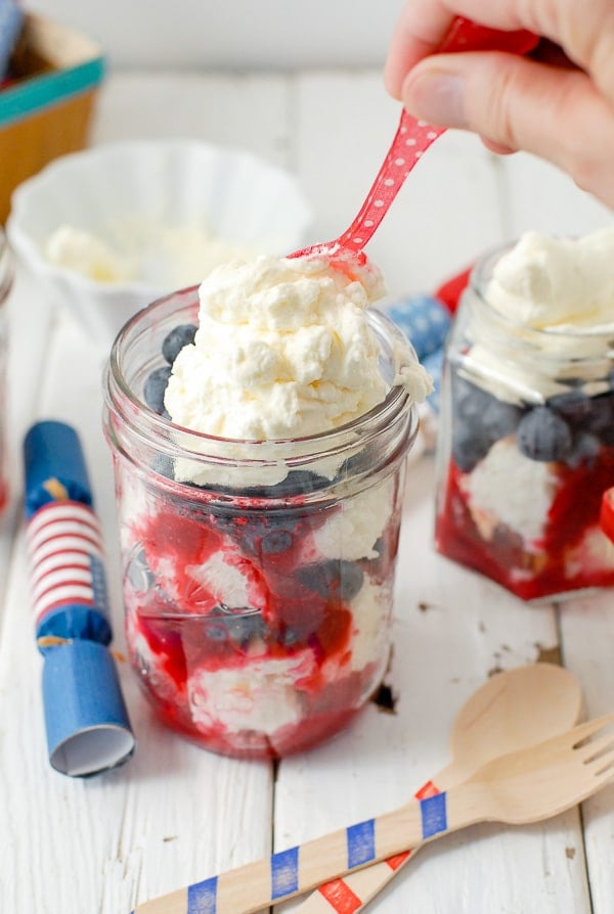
Camera distance of the dessert in jar at pixel <261, 498>? Roughly is fine. Write numbers in words. Four hundred eight millimetres
What depth would a depth sensor at the camera report for the red polka dot spoon at pixel <410, 147>? Roughly is fine. Write numbers in words. Four hundred twenty-eight millimetres
Depth to the white paper bowl at pixel <151, 220>, please. Roughly is fine. Write numbers in words. Six hundred fifty-nine millimetres
